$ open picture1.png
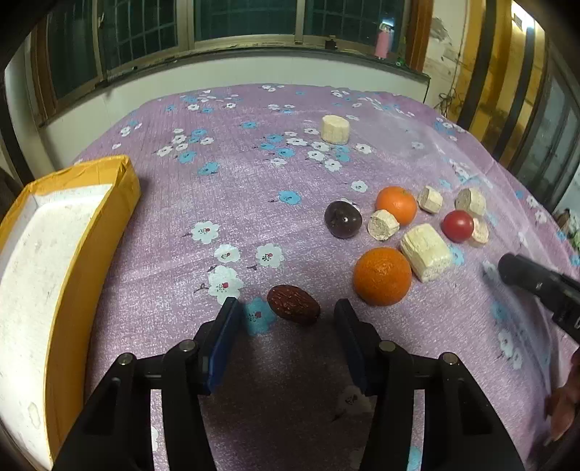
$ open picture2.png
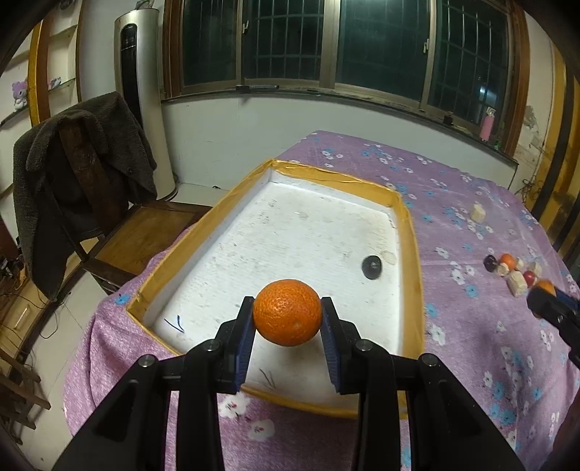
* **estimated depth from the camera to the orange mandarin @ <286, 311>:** 4 inches.
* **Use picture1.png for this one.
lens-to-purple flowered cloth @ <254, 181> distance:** 8 inches.
